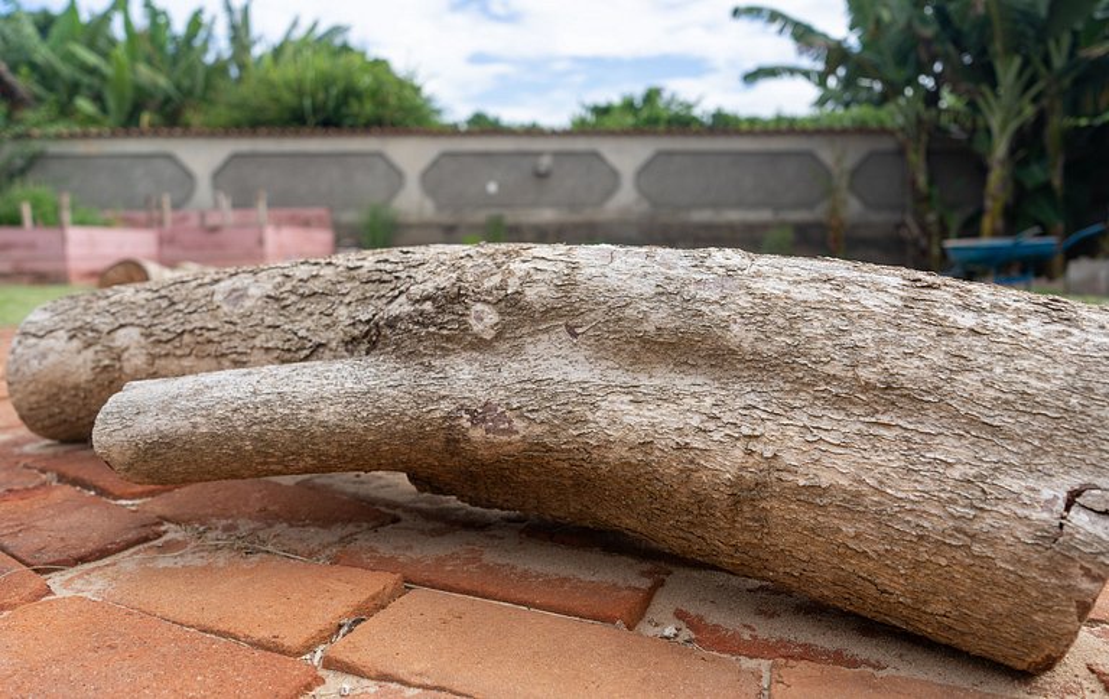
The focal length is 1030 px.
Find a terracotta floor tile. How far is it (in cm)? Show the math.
Position in the image: (246, 597)
Edge pixels: (67, 582), (399, 594)
Apparent span = √((399 - 67)² + (594 - 582)²) = 332 px
Physical span ≈ 20.0 cm
Depth = focal length × physical span / apparent span = 1030 × 20.0 / 332 = 62.0 cm
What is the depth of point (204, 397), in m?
0.665
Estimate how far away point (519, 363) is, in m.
0.627
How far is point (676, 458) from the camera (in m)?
0.589
